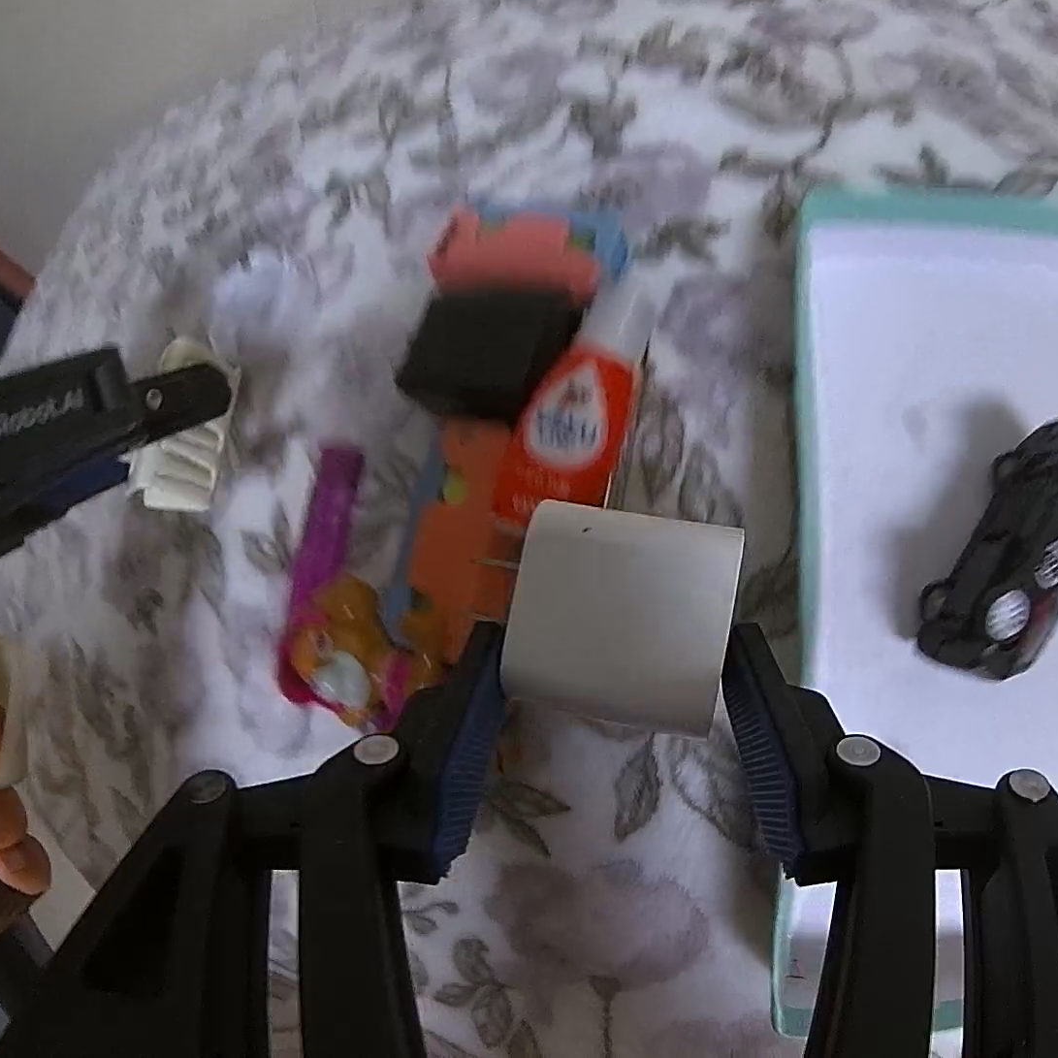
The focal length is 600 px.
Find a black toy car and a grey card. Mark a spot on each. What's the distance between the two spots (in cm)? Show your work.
Black toy car: pixel (1009, 550), depth ≈ 11.7 cm
Grey card: pixel (626, 613), depth ≈ 10.9 cm
Gap in the image plane ≈ 9.1 cm
Depth gap = 11.7 − 10.9 = 0.8 cm
Straight-line distance = √(gap in the image plane² + depth gap²) = √(9.1² + 0.8²) = 9.1 cm
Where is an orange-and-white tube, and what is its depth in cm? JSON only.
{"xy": [570, 419], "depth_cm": 15.2}
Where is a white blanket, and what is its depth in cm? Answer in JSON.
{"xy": [675, 50], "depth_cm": 23.8}
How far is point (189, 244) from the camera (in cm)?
31.4
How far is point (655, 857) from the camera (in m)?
0.14
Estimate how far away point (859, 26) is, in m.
0.22
